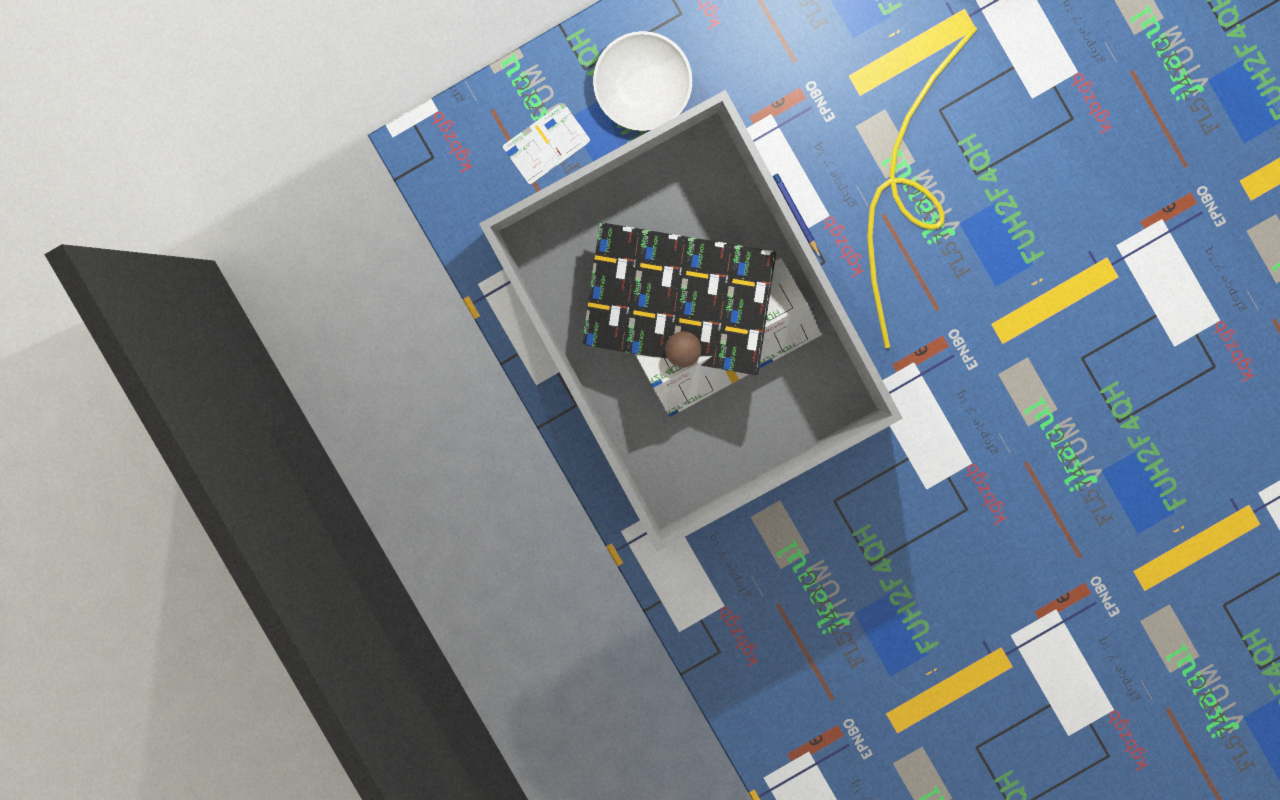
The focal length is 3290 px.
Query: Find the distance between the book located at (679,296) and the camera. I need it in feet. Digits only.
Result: 12.0
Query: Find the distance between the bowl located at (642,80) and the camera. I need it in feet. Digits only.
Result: 12.3
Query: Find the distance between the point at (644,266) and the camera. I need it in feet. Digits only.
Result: 12.0
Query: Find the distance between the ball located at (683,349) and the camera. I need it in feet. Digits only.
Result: 11.9
